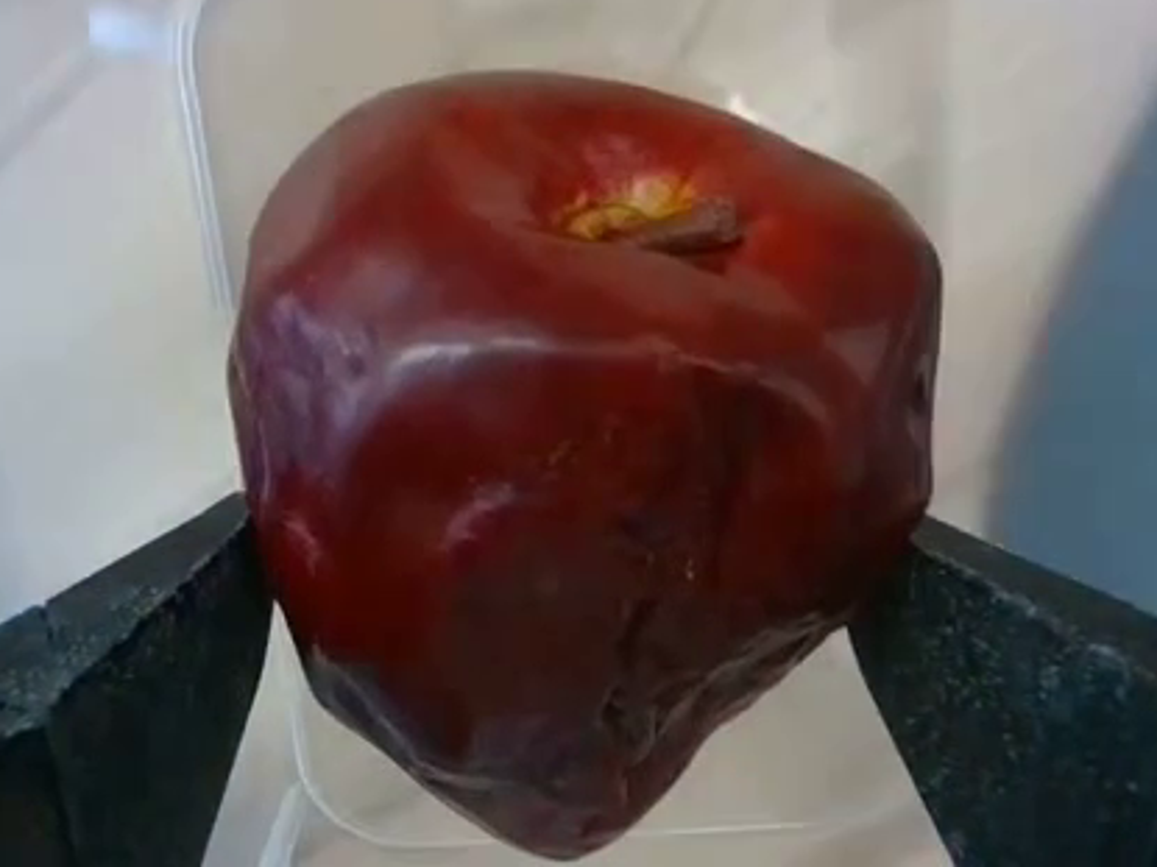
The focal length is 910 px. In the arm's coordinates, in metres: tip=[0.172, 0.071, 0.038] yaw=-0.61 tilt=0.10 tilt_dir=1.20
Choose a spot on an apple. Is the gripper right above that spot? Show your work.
Apple: at (586, 433)
Where the gripper would land: (559, 530)
Gap right in the picture ≈ 0.000 m
Gap up in the picture ≈ 0.023 m
Picture right, in the arm's axes = (cos(yaw), sin(yaw)) = (cos(-0.61), sin(-0.61)) = (0.820, -0.573)
Picture up, in the arm's axes = (-sin(yaw), cos(yaw)) = (0.573, 0.820)
Move = gap right × picture right + gap up × picture up = 0.000 × (0.820, -0.573) + 0.023 × (0.573, 0.820) = (0.013, 0.019) m
New position = tip + move = (0.172, 0.071) + (0.013, 0.019) = (0.185, 0.090) m
Length of the move = √(0.013² + 0.019²) = 0.023 m
Lined up (within 0.02 m)? 0.023 ≥ 0.02, so no
